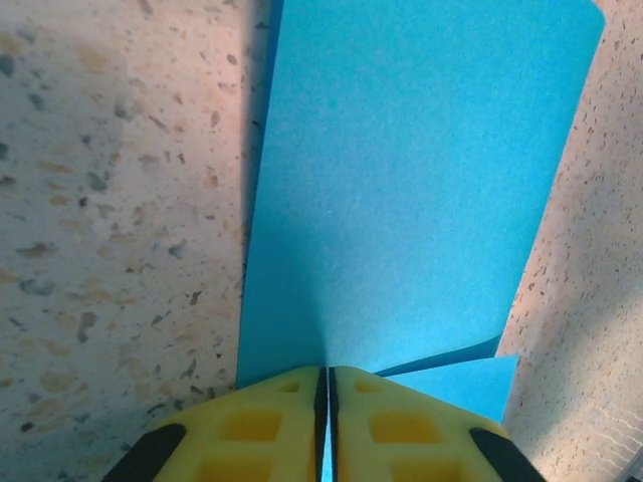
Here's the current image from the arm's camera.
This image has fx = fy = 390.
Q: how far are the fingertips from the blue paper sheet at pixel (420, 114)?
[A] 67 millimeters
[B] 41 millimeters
[A]
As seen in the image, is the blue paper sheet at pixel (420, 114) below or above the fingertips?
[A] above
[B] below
[A]
